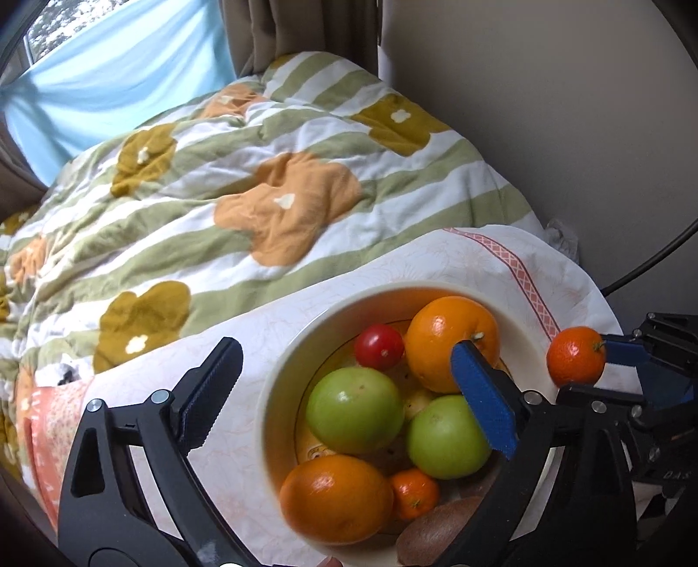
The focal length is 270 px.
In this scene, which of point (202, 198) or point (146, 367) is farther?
point (202, 198)

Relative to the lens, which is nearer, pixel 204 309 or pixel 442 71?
pixel 204 309

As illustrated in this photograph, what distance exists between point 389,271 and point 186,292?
0.336m

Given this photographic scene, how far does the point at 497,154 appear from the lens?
68.3 centimetres

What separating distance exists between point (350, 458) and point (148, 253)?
0.500 metres

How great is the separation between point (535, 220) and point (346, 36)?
99.9 centimetres

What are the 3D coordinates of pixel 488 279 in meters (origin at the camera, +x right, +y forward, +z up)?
(0.119, 0.205, -0.010)

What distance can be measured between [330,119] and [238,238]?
1.119 ft

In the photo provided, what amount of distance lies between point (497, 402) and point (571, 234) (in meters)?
0.719

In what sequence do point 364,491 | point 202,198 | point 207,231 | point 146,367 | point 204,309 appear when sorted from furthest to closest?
point 202,198
point 207,231
point 204,309
point 146,367
point 364,491

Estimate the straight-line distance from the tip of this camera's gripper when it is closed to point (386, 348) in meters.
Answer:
0.030

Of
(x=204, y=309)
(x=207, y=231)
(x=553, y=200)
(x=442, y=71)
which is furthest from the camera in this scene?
(x=442, y=71)

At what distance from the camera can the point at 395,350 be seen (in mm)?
148

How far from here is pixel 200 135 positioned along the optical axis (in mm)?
499

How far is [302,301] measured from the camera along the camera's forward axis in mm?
219

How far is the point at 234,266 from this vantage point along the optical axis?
0.413 meters

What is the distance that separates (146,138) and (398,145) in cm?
67.0

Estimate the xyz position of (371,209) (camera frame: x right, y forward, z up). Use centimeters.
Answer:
(4.3, 47.3, 10.4)

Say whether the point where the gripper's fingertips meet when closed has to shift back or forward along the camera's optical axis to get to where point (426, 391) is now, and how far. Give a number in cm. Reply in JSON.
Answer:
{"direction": "forward", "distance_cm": 2.8}

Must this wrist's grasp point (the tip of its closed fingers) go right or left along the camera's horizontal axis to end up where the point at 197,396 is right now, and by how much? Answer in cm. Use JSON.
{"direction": "left", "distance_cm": 4.7}

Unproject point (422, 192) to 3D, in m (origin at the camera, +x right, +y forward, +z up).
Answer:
(0.137, 0.468, 0.136)

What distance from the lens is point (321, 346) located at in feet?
0.525

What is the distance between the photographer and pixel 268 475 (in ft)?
0.361

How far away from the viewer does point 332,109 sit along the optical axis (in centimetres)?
66.2

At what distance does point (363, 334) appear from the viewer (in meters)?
0.157

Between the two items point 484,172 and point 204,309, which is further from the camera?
point 484,172

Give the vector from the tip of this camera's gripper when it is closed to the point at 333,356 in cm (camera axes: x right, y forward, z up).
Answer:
(-0.9, 3.9, -2.4)
